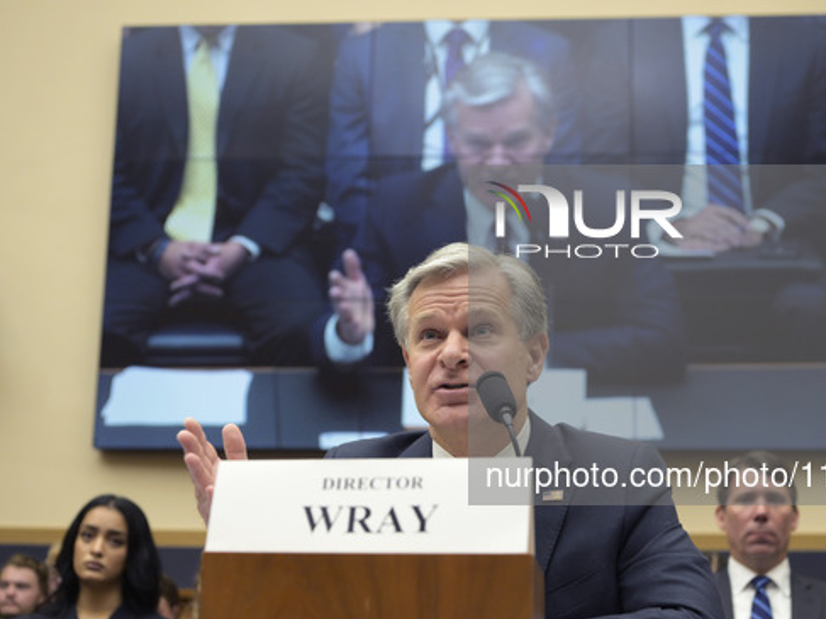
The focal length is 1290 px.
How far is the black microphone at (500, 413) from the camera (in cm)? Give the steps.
Edge pixels: (482, 374), (521, 456)
True size parallel to the image plane: about 15.0 cm
Size in pixels = sqrt((521 - 482)^2 + (456 - 374)^2) = 91 px
Depth = focal length * true size / size in pixels = 1290 * 15.0 / 91 = 212.6 cm
